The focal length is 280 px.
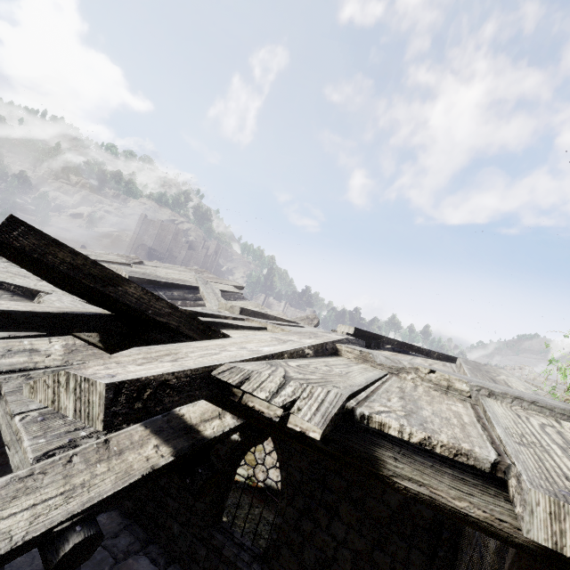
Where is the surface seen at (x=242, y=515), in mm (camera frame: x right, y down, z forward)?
(-1922, 10457, 12945)

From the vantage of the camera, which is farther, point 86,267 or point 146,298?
point 146,298

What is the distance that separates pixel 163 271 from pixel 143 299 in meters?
6.33

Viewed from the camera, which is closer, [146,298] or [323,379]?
[323,379]

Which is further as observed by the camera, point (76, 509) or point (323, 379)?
point (76, 509)

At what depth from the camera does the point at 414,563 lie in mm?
5785

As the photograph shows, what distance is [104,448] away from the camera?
2629 millimetres

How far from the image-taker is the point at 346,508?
6.54m

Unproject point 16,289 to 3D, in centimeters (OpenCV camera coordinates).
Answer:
(-396, 7, 420)

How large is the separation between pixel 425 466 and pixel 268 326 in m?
2.93

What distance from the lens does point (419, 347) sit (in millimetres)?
5445

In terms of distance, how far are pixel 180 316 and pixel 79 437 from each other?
178cm

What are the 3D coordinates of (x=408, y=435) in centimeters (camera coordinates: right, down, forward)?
(54, 66, 125)

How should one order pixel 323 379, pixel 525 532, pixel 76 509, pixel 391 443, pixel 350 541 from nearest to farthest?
pixel 525 532 → pixel 391 443 → pixel 323 379 → pixel 76 509 → pixel 350 541

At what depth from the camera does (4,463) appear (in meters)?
6.53

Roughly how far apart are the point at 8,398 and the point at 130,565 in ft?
25.4

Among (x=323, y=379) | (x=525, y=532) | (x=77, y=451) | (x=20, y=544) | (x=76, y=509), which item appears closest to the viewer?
(x=525, y=532)

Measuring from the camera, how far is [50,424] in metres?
2.67

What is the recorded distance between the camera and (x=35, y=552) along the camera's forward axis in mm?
6840

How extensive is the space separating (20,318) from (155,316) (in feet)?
2.35

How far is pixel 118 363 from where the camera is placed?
47.7 inches

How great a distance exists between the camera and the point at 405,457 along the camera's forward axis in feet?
4.26

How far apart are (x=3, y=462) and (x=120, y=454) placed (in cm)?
675
